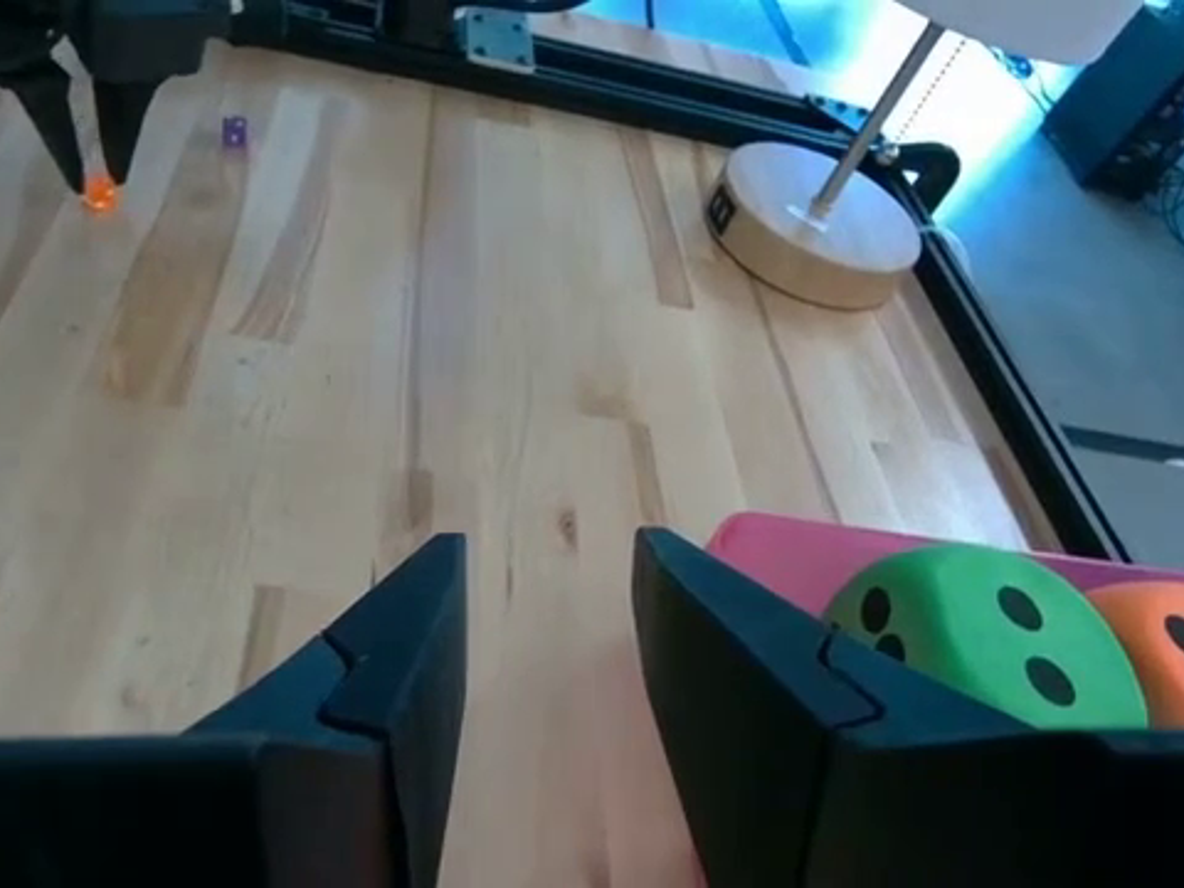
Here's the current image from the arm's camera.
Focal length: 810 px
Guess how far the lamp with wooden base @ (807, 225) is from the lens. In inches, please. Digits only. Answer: 20.0
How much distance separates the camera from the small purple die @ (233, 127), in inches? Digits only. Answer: 18.9
